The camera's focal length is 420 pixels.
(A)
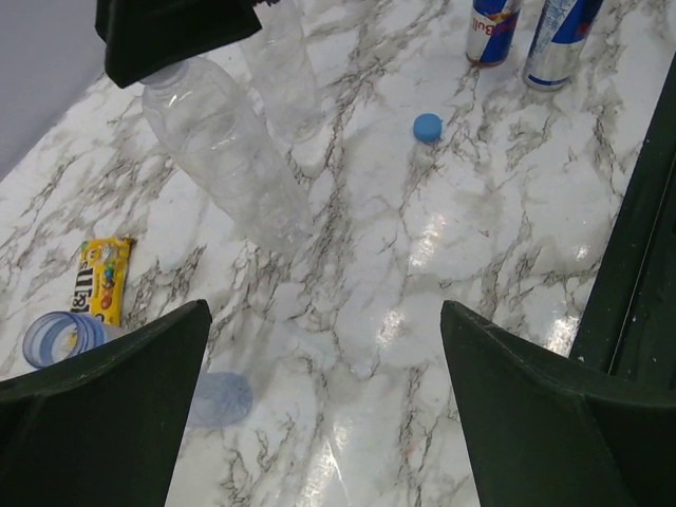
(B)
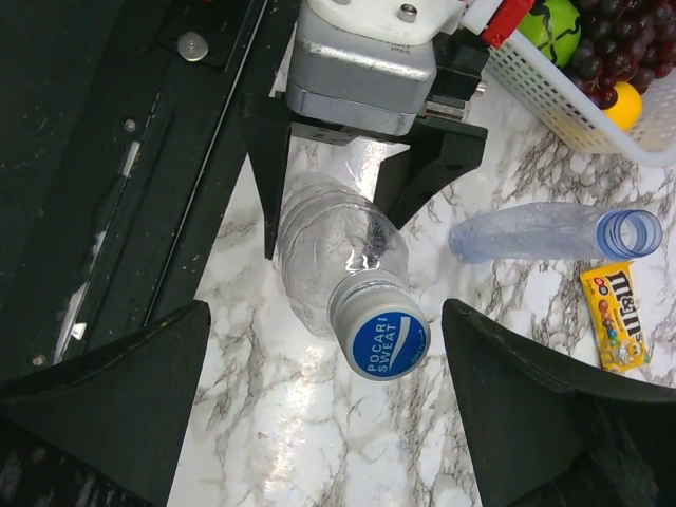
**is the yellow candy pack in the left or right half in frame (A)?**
Left.

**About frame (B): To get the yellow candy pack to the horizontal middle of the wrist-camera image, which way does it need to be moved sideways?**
Left.

